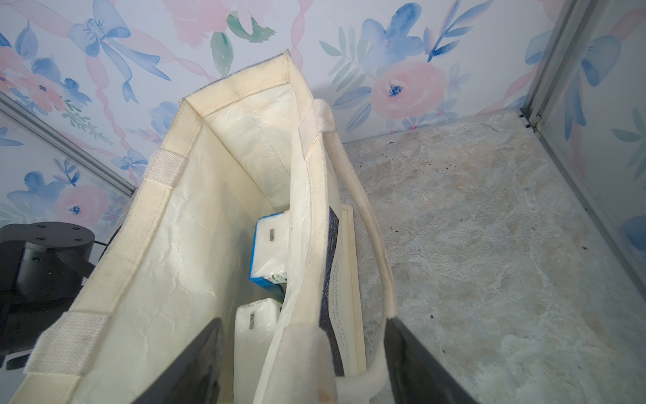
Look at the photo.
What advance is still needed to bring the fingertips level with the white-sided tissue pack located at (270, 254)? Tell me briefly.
Around 18.4cm forward.
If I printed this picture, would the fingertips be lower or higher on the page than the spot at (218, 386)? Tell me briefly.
In the picture, the fingertips appear higher than the spot at (218, 386).
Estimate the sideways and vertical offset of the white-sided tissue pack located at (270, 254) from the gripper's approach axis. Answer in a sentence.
You'd move 5.5cm left and 11.0cm down.
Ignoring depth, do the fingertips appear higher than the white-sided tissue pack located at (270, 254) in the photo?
No.
